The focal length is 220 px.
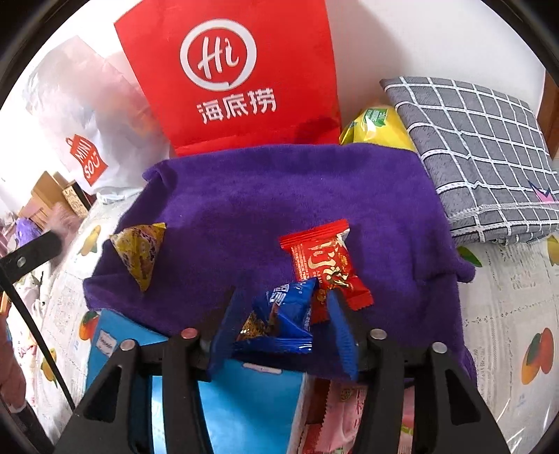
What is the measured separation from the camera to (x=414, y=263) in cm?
14.6

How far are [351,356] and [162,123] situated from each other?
1.016 feet

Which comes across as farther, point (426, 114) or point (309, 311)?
point (426, 114)

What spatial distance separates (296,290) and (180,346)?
0.078 meters

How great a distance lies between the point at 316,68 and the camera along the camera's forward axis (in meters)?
0.156

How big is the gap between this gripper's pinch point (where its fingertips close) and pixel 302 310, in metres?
0.017

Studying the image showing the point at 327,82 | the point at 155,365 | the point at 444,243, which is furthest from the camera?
the point at 327,82

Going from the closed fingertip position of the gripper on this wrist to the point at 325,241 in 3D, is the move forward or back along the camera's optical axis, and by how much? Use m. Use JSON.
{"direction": "forward", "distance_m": 0.026}

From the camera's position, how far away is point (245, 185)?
0.242 meters

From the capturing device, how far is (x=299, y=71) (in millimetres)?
160

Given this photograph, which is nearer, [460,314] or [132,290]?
[460,314]

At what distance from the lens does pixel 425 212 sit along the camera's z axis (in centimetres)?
15.1

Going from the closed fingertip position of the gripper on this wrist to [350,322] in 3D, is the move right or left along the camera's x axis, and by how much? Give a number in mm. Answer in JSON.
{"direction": "right", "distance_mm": 27}

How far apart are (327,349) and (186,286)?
0.131 metres

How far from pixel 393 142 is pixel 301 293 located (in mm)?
187

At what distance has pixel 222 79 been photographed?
17.2 cm

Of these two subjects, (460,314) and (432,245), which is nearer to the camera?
(460,314)

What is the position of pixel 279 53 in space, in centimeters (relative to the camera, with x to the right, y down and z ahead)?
(-0.4, -17.0, 14.6)

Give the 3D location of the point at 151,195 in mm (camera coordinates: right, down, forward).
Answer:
(-175, -55, 243)

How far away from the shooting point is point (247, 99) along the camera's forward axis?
191mm

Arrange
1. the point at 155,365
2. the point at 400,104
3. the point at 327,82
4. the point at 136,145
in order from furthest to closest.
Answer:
the point at 136,145, the point at 400,104, the point at 327,82, the point at 155,365

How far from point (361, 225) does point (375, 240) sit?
0.066ft

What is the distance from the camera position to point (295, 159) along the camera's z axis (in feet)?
0.739

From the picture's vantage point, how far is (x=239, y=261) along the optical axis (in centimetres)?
18.4

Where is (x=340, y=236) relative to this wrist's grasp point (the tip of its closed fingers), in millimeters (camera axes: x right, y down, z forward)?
(41, -37, 27)

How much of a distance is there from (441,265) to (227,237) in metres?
0.184

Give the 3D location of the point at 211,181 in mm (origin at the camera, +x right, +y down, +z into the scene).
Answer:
(-92, -71, 257)
